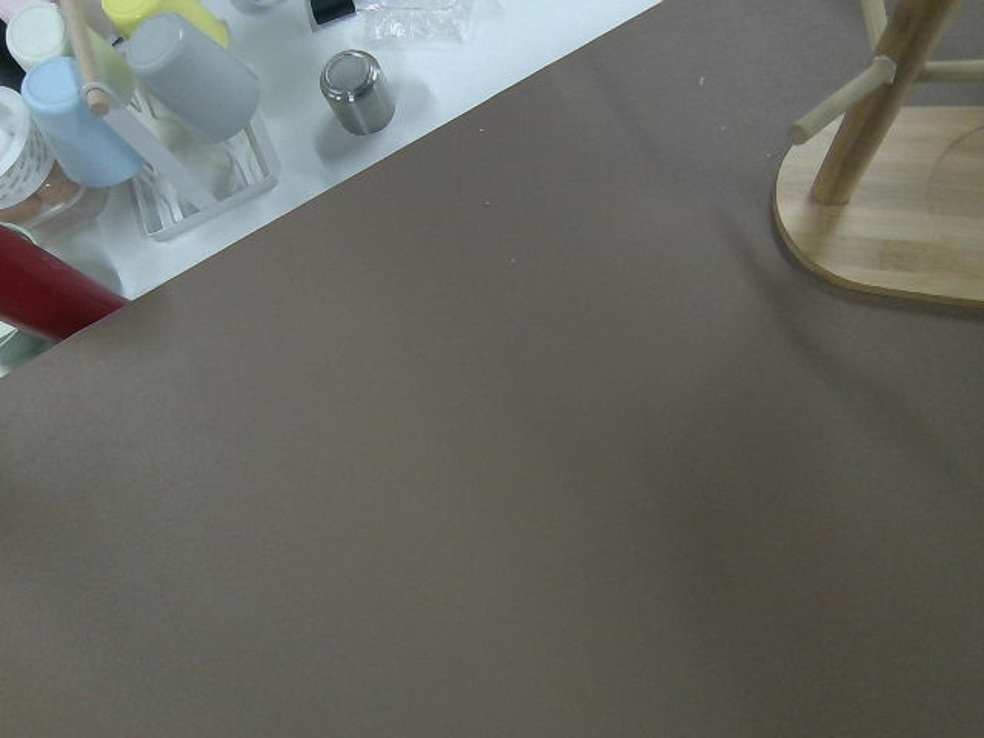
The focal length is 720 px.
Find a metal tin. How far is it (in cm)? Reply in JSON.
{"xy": [354, 80], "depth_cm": 62.7}
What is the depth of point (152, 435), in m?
0.506
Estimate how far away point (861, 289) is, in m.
0.446
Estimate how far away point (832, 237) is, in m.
0.453
